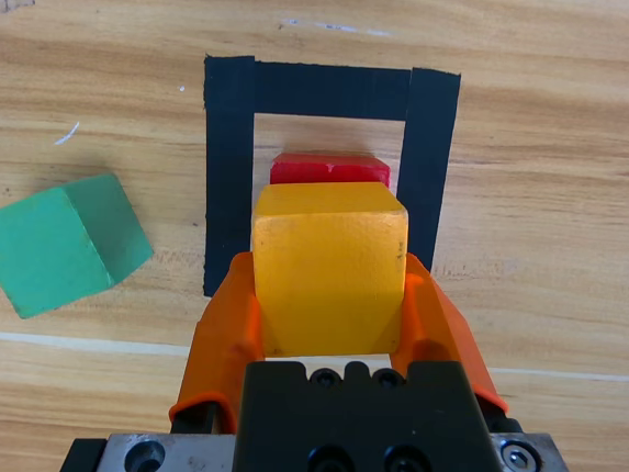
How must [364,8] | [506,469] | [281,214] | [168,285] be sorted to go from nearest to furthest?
[506,469] < [281,214] < [364,8] < [168,285]

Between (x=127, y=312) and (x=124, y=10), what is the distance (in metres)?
0.129

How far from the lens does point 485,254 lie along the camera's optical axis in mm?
192

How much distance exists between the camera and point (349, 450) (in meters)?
0.063

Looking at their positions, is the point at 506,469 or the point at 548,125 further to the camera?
the point at 548,125

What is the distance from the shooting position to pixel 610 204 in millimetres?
186

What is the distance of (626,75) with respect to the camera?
0.567ft

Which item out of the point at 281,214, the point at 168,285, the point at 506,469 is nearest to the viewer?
the point at 506,469

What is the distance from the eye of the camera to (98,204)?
0.530 feet

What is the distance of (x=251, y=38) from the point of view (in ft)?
0.558

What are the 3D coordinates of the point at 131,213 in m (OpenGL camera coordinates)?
(-0.079, 0.010, -0.184)

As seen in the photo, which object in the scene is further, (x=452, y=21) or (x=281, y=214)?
(x=452, y=21)

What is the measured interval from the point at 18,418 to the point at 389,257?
8.68 inches

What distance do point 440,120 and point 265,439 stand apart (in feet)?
0.489

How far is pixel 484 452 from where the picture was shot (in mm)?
63

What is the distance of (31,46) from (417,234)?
177 millimetres

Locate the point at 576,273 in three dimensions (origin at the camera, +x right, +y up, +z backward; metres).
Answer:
(0.118, -0.017, -0.194)

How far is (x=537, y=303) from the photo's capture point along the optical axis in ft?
0.649

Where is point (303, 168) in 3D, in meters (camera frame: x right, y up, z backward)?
(-0.004, 0.023, -0.146)

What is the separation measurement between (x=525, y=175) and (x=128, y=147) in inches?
6.62

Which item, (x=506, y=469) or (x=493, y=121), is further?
(x=493, y=121)

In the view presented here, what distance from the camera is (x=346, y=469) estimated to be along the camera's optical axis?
2.50 inches

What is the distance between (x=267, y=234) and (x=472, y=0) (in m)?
0.130
